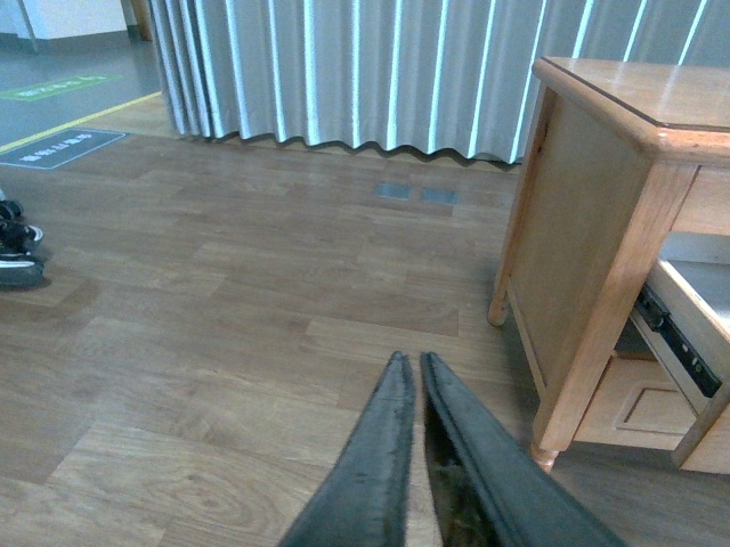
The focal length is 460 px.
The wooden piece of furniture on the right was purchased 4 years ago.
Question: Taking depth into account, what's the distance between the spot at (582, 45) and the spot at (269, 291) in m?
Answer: About 1.550 metres.

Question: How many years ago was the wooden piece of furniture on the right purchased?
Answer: It was purchased 4 years ago.

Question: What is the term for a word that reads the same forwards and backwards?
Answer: A palindrome

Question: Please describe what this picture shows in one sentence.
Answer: The picture shows two dark gripper fingers above a wood-patterned floor, with a wooden piece of furniture with an open drawer on the right and a grey pleated curtain in the background.

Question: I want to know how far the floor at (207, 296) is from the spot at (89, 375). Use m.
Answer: About 0.308 metres.

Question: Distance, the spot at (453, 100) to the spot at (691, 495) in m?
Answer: About 1.666 metres.

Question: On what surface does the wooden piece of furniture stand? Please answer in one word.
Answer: Floor

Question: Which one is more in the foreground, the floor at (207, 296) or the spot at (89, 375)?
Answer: The spot at (89, 375).

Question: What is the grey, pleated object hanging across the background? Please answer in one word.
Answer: Curtain

